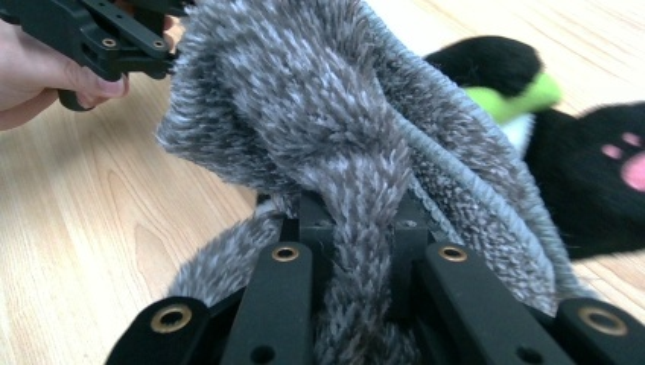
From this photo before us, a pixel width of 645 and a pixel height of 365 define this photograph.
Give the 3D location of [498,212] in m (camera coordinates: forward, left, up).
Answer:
(0.087, -0.047, -0.008)

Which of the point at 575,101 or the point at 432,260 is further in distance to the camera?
the point at 575,101

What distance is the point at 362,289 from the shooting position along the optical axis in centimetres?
7.4

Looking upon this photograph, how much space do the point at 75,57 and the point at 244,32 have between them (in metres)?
0.133

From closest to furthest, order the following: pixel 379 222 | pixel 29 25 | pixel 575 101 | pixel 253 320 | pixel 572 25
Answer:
pixel 253 320 → pixel 379 222 → pixel 29 25 → pixel 575 101 → pixel 572 25

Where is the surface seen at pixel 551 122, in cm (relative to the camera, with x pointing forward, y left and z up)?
(11.8, -8.3, 2.2)

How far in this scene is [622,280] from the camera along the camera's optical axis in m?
0.181

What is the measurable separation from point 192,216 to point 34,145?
0.177 m

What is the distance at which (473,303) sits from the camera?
2.23 inches

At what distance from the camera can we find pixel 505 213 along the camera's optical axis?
0.286ft

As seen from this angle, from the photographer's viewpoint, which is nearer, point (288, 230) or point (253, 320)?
point (253, 320)

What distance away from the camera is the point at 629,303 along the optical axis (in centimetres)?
17.6

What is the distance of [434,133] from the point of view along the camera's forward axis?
0.103m

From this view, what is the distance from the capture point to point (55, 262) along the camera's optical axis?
23.8cm

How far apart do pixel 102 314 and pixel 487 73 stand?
0.262 m

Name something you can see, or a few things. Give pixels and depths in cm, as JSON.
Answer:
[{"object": "grey scarf", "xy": [335, 137], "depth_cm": 8.0}]

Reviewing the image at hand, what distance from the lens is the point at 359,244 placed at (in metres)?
0.076

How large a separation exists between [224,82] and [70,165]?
0.865 feet
